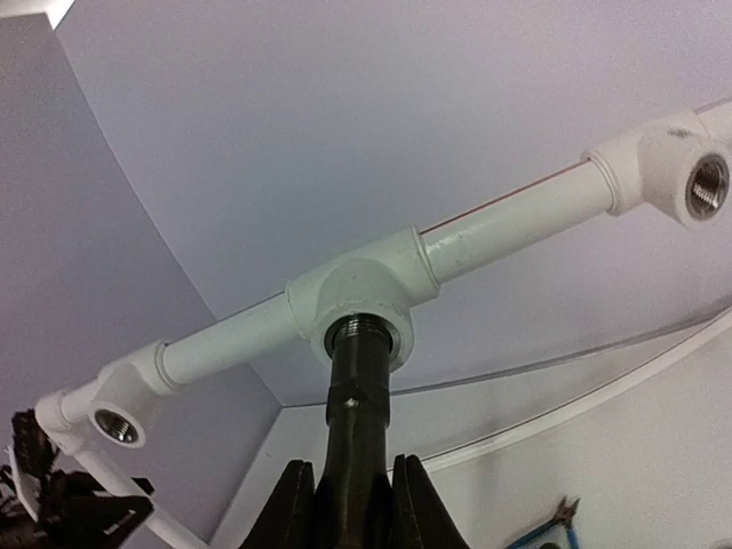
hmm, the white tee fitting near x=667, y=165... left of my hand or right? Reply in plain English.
To grasp the white tee fitting near x=667, y=165, the jaws have to slide right.

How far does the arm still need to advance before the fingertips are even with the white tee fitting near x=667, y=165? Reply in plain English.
Only counting the approach direction, the white tee fitting near x=667, y=165 is forward of the fingertip plane by 2.3 in.

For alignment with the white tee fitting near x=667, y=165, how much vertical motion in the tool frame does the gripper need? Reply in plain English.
To bring the jaws onto the white tee fitting near x=667, y=165 vertically in the wrist view, the gripper should travel 3.0 in up.

